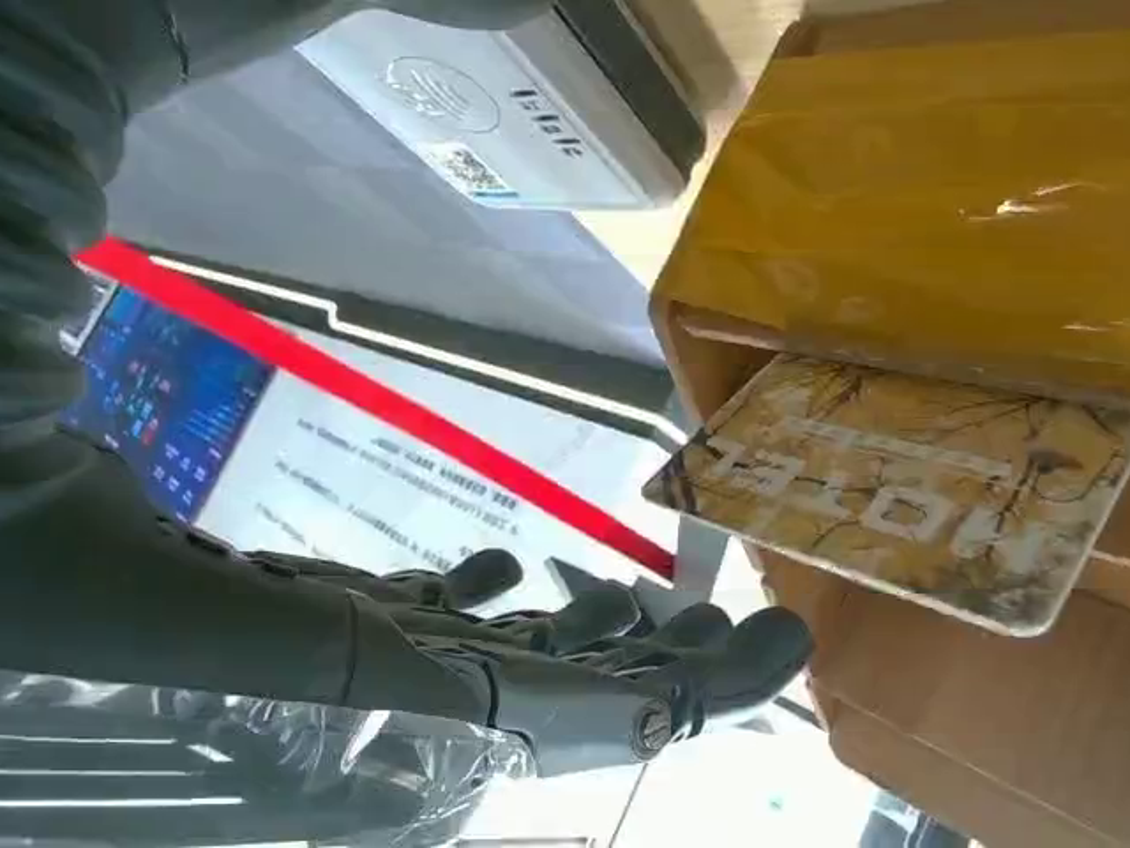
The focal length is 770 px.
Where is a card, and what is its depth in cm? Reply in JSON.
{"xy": [911, 481], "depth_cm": 9.5}
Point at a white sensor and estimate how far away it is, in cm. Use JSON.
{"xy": [514, 108], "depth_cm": 17.6}
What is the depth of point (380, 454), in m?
3.913
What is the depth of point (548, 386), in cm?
358.3
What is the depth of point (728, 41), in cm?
17.2
